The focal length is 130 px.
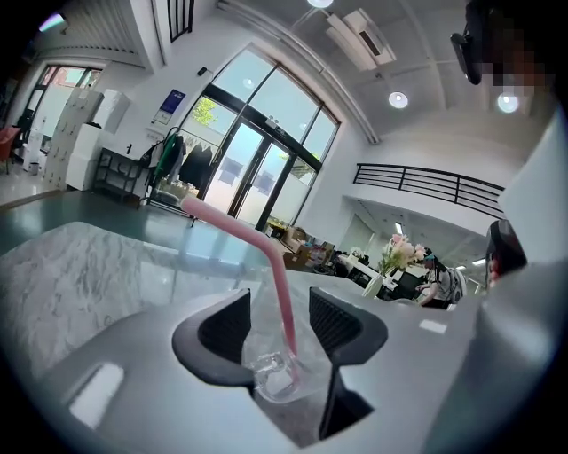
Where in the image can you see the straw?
(283, 292)

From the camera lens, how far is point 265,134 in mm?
2753

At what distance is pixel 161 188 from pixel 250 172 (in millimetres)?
1902

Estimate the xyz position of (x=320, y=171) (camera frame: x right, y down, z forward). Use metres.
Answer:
(1.173, -1.580, 3.704)

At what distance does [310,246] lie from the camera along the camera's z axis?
3.27 meters

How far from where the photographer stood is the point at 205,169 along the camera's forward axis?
2.04 meters

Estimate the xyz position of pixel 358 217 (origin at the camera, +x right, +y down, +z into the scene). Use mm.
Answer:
(3289, -308, 5175)

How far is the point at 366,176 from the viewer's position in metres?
3.83

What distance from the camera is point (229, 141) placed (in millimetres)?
2414

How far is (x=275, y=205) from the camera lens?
3487mm

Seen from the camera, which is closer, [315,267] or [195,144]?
[195,144]

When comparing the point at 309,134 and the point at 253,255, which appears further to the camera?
the point at 309,134

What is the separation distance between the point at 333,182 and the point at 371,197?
125.1 cm

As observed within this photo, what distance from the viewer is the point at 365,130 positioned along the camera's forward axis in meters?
3.56

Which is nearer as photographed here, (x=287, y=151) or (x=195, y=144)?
(x=195, y=144)

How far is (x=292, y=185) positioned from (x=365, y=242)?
206.06 inches

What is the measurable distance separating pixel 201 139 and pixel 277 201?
2228 mm

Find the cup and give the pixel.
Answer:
(271,368)

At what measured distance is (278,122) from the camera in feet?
8.94
